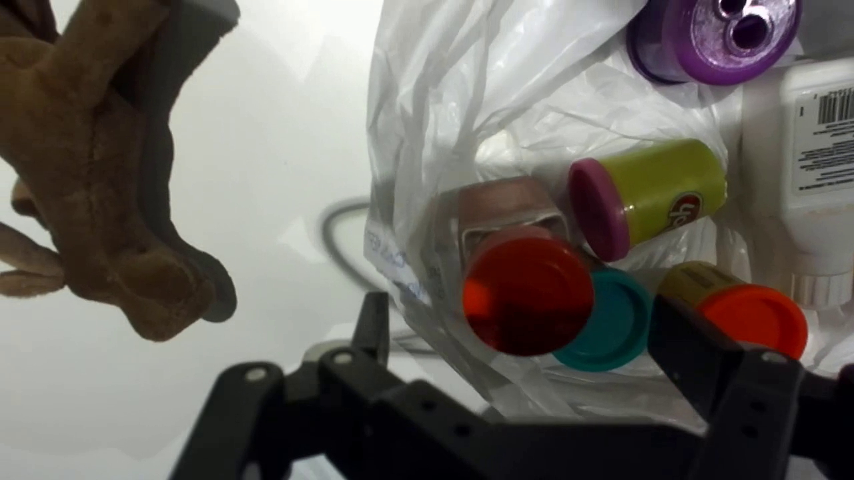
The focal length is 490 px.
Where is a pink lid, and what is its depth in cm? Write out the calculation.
Location: (599, 210)
Opposite edges: (579, 160), (618, 259)
Apparent size = √((618 − 579)² + (259 − 160)²) = 106 px
Actual size ≈ 4.9 cm
Depth = focal length × actual size ÷ apparent size = 490 × 4.9 ÷ 106 = 22.7 cm
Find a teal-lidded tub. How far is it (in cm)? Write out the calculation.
Location: (603, 327)
Opposite edges: (589, 371), (634, 278)
Apparent size = √((634 − 589)² + (371 − 278)²) = 103 px
Actual size ≈ 4.8 cm
Depth = focal length × actual size ÷ apparent size = 490 × 4.8 ÷ 103 = 22.8 cm
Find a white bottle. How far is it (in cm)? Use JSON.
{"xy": [816, 167], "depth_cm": 21.2}
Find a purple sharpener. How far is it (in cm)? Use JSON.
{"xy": [727, 37], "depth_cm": 17.8}
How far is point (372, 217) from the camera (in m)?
0.181
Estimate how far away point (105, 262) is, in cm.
23.5
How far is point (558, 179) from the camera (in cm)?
25.0
